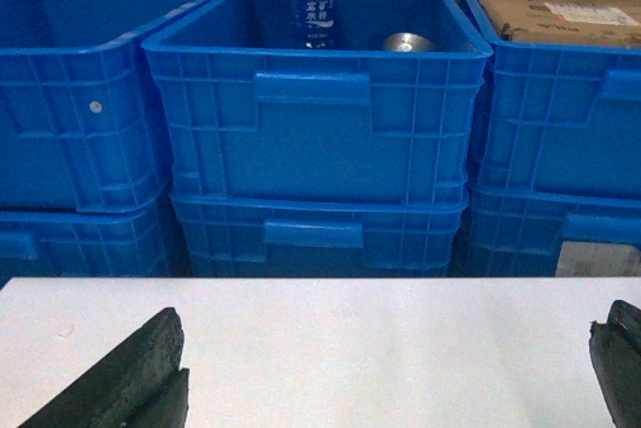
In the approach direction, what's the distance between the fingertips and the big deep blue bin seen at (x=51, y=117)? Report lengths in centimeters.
approx. 34.6 cm
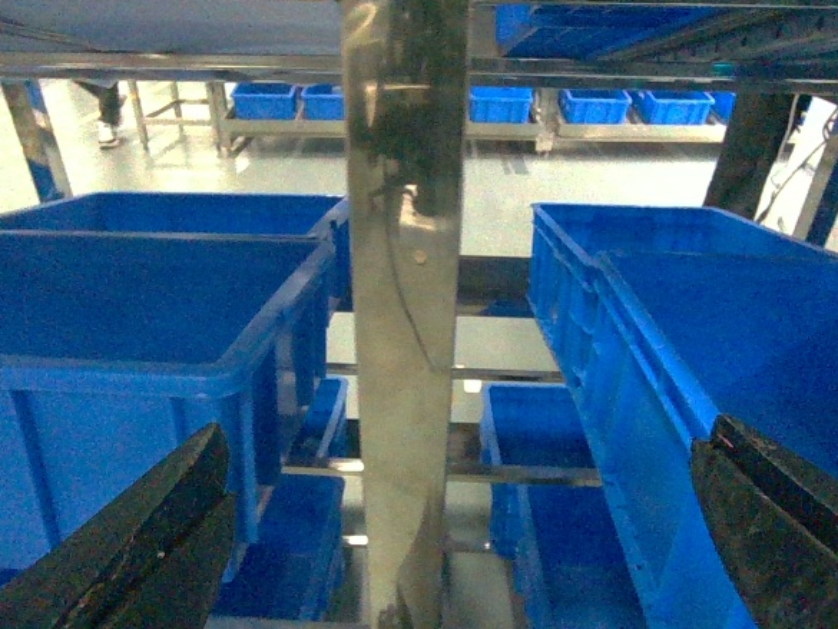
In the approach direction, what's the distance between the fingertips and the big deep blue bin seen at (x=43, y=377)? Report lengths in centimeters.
approx. 19.2 cm
